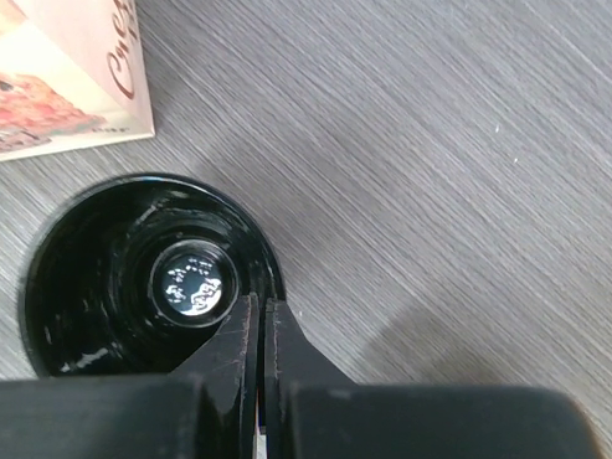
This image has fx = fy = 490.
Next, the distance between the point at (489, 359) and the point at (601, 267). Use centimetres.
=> About 8.5 cm.
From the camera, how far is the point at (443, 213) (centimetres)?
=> About 29.2 cm.
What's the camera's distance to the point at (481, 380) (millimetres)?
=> About 290 mm.
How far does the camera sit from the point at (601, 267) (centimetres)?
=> About 29.6 cm.
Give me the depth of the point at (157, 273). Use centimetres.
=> About 22.4 cm.
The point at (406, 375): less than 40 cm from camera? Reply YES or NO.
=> YES.
